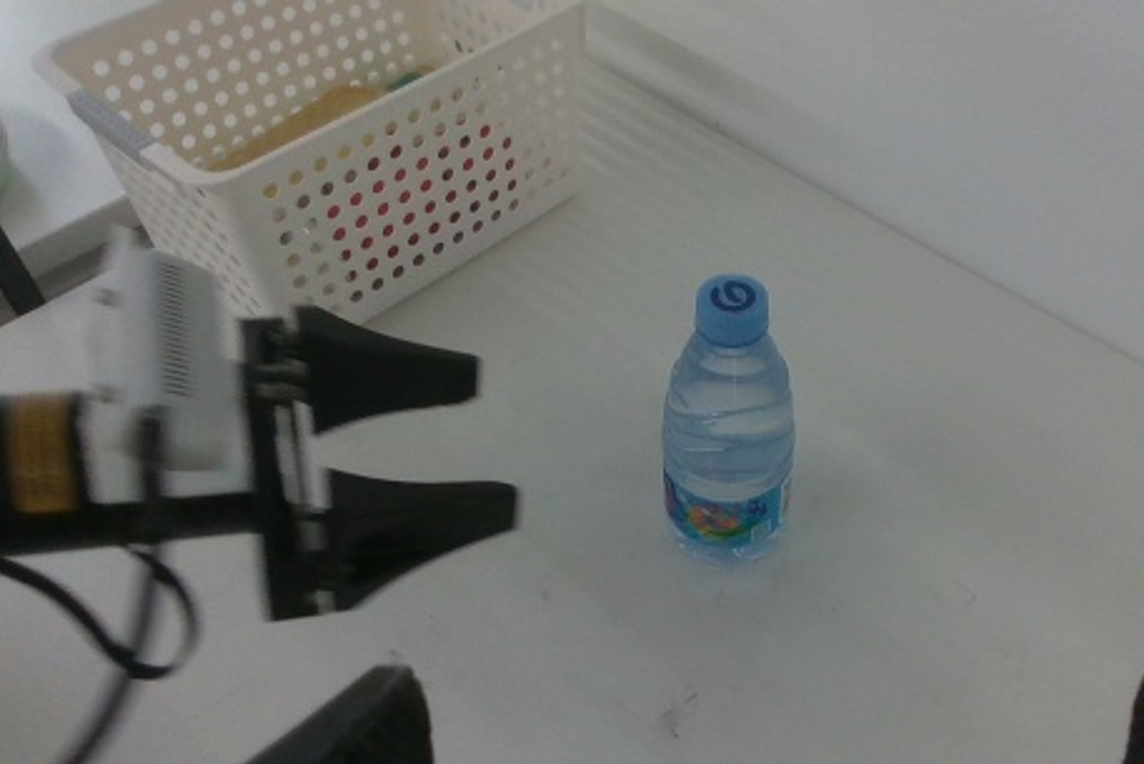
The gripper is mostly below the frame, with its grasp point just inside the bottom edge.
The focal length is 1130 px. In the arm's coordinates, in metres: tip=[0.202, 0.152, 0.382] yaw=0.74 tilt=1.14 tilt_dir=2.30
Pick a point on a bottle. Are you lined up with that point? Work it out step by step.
Bottle: pixel (727, 409)
Where the gripper would land if it went straight down: below the picture
Offset right in the picture: about 0.003 m
Offset up in the picture: about 0.309 m
Picture right, in the arm's axes = (cos(yaw), sin(yaw)) = (cos(0.74), sin(0.74)) = (0.738, 0.674)
Picture up, in the arm's axes = (-sin(yaw), cos(yaw)) = (-0.674, 0.738)
Move = offset right * picture right + offset up * picture up = 0.003 * (0.738, 0.674) + 0.309 * (-0.674, 0.738) = (-0.206, 0.230) m
Target = tip + move = (0.202, 0.152) + (-0.206, 0.230) = (-0.004, 0.382) m
Distance to move = sqrt((-0.206)^2 + 0.230^2) = 0.309 m
Lined up (within 0.02 m)? 0.309 >= 0.02, so no
